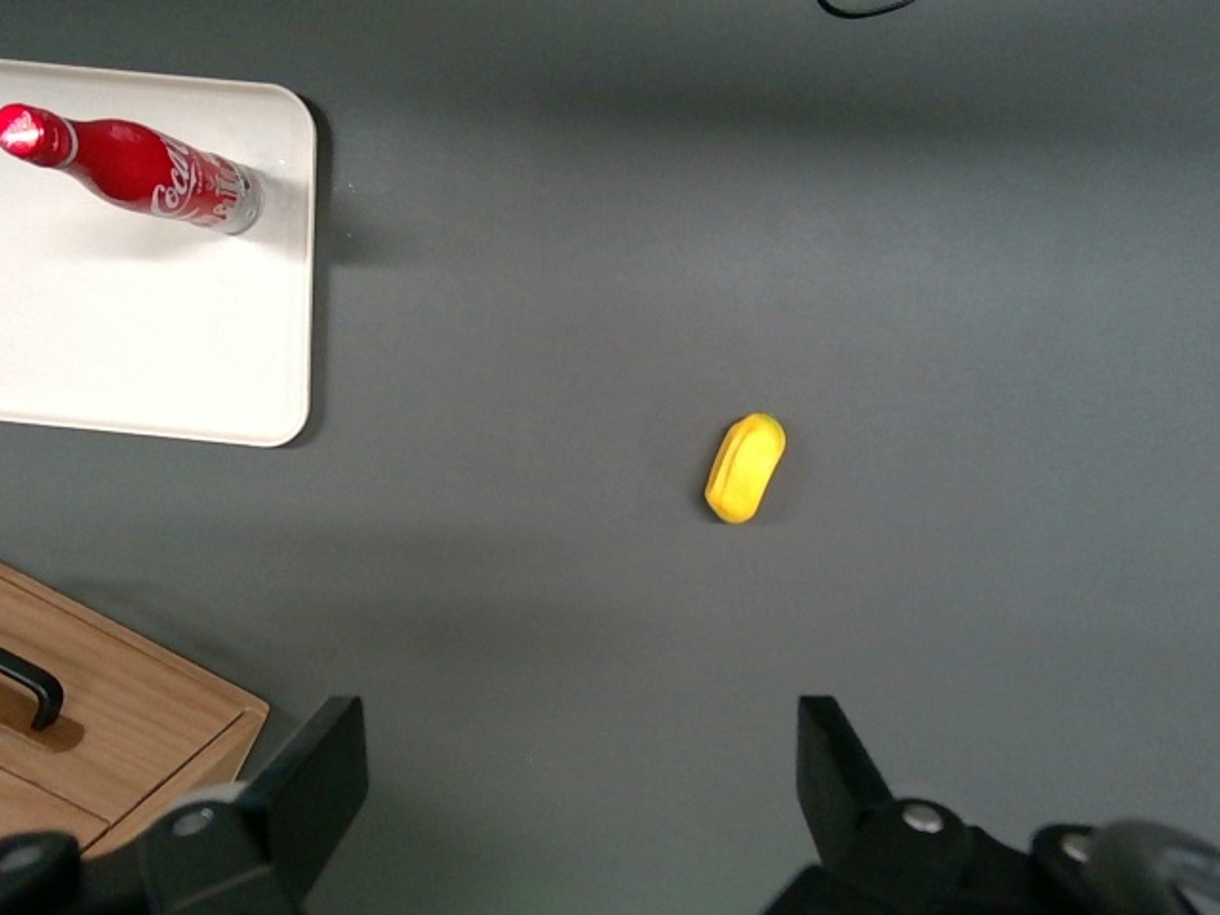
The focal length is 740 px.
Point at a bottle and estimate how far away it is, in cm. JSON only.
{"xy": [142, 170], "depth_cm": 42.3}
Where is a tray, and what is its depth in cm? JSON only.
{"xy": [145, 325], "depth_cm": 56.0}
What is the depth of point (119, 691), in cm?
53.4
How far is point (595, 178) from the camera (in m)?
0.535
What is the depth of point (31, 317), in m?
0.562
